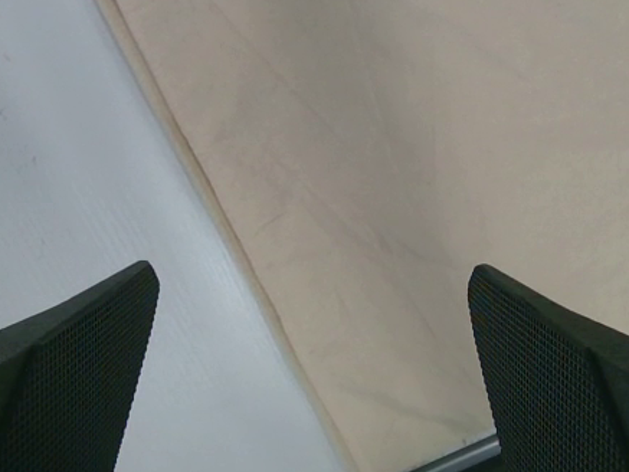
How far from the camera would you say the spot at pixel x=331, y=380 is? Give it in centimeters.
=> 36.8 cm
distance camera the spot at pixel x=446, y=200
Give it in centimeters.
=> 34.6 cm
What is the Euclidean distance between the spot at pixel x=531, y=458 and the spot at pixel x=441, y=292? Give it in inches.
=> 9.9 in
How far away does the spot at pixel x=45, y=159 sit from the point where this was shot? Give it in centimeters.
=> 31.9 cm
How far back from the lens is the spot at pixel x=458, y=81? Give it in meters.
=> 0.328 m
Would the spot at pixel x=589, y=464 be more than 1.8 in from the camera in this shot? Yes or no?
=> Yes
